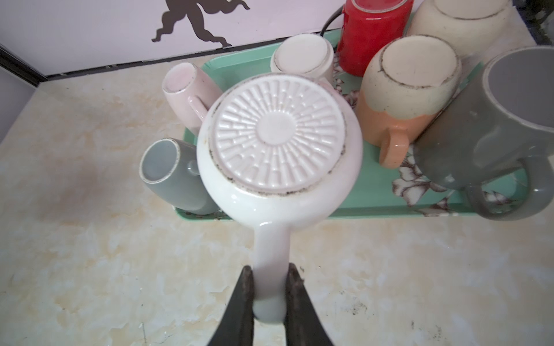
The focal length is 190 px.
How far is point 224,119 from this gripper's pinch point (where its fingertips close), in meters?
0.077

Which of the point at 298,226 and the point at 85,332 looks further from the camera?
the point at 85,332

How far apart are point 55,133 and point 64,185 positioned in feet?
0.550

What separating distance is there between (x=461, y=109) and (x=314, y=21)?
0.333 metres

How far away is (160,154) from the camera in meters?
0.219

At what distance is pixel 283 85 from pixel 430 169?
0.217 metres

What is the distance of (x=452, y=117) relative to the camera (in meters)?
0.175

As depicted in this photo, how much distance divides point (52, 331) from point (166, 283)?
7.40 inches

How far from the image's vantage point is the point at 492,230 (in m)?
0.207

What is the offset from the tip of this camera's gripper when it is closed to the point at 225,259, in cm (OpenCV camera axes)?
(-5.8, 7.0, 16.8)

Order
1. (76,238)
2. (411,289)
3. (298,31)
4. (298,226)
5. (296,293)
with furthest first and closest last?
(298,31) → (76,238) → (411,289) → (298,226) → (296,293)

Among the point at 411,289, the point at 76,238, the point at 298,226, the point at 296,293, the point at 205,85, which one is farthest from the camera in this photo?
the point at 76,238

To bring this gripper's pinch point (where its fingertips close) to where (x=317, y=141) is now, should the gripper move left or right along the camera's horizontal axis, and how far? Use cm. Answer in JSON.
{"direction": "right", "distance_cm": 2.4}

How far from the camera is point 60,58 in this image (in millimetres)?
544

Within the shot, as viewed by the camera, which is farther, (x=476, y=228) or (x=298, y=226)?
(x=476, y=228)

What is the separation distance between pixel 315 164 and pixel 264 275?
0.162ft

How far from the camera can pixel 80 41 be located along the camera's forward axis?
19.46 inches

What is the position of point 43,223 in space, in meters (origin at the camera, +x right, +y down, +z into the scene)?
(-0.426, 0.105, 0.365)

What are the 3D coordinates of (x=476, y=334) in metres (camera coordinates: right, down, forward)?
(0.195, 0.150, 0.182)

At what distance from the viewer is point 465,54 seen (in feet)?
0.703

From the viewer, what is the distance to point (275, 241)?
84 mm

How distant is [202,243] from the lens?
27.8 cm

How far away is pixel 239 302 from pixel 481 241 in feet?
0.908

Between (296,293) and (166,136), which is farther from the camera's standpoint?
(166,136)

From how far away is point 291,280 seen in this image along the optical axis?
77mm

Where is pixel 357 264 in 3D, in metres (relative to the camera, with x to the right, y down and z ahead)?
(0.103, 0.109, 0.225)

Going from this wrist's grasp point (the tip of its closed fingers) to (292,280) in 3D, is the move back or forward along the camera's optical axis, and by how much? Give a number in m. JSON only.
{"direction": "back", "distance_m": 0.018}
